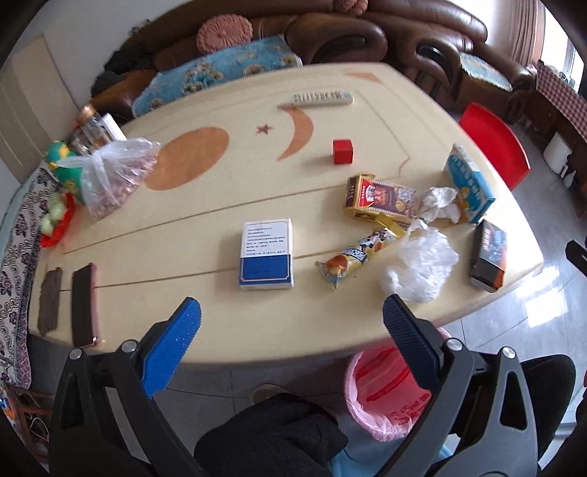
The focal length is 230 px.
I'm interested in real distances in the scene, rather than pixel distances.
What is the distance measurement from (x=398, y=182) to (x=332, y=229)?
13.8cm

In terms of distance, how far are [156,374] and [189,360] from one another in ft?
0.68

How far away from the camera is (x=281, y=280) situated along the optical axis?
0.799ft

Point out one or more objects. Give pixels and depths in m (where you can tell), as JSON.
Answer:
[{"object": "upright blue box", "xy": [470, 183], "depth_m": 0.249}, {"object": "red-gold box", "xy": [380, 199], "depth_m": 0.279}, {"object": "pink liner", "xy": [385, 396], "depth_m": 0.481}, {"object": "remote", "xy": [322, 98], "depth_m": 0.435}, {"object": "cream table", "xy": [257, 323], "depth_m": 0.245}, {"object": "phone", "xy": [84, 304]}]

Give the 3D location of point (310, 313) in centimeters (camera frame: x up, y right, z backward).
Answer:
(-8.7, 1.9, -24.4)

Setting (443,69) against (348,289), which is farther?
(443,69)

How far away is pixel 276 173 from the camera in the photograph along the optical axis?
0.35 metres

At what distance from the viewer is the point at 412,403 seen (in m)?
0.37

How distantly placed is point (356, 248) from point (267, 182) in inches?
7.09

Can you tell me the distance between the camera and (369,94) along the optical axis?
464mm

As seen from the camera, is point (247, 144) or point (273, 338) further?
point (247, 144)

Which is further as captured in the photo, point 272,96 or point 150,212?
point 272,96

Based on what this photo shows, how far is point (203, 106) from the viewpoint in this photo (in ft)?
1.74

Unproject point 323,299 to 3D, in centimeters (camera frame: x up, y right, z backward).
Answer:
(-7.3, 3.4, -25.0)

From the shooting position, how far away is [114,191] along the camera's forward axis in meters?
0.36

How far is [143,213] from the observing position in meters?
0.35

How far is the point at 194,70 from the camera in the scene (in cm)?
87.8

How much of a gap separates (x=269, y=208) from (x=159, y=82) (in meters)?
1.35
